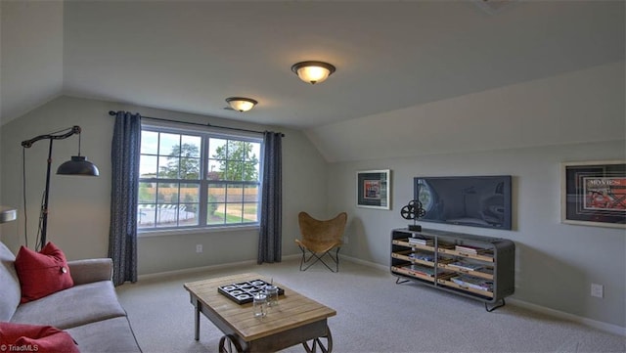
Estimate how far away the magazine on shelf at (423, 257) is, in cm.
432.8
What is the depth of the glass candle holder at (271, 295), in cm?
240.2
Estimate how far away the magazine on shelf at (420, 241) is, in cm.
426.2
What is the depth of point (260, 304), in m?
2.266
